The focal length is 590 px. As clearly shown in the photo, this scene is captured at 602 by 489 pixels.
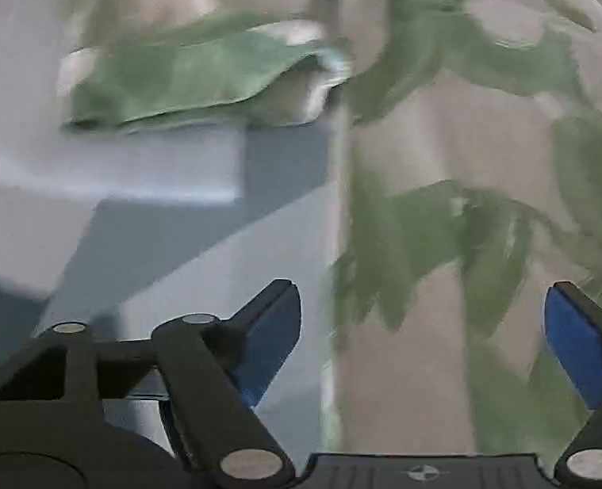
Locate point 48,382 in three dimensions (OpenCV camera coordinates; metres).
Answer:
(-0.045, 0.025, 0.096)

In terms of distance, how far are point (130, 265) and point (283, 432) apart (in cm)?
8.2

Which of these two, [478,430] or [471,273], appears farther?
[471,273]

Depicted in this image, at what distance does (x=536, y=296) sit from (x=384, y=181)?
89mm

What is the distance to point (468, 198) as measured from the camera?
0.28 meters

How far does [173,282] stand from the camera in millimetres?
219

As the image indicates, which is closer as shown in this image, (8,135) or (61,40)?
(8,135)

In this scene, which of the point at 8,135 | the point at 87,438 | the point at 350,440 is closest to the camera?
the point at 87,438

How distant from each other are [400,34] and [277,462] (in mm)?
321

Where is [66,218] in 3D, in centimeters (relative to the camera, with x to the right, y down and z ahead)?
(-9.4, -0.7, 22.2)

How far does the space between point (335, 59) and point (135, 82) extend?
0.313 ft

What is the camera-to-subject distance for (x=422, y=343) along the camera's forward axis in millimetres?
227

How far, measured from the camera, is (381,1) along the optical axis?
1.167ft

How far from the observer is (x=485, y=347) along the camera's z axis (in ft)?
0.76

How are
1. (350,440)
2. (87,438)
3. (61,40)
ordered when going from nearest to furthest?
1. (87,438)
2. (350,440)
3. (61,40)

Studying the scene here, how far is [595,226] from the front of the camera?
29.4cm

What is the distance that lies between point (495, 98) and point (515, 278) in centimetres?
13.2

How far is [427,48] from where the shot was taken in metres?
0.34

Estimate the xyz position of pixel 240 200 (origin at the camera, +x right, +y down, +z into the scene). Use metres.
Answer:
(-0.025, -0.018, 0.245)

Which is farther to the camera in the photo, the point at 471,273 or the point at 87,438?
the point at 471,273

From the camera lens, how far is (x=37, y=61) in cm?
25.4

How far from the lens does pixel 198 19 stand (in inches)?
11.22

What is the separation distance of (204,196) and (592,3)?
0.45 meters
